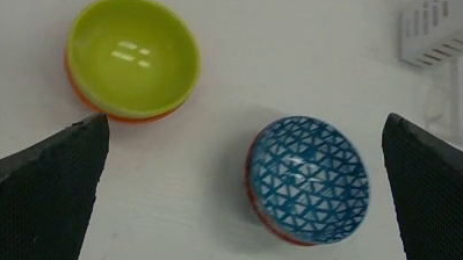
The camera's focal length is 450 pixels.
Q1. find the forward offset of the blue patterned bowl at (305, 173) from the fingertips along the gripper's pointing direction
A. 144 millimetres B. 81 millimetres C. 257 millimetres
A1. A

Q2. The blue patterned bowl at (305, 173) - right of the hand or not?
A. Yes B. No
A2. A

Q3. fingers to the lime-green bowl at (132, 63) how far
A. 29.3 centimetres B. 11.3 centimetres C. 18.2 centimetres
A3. A

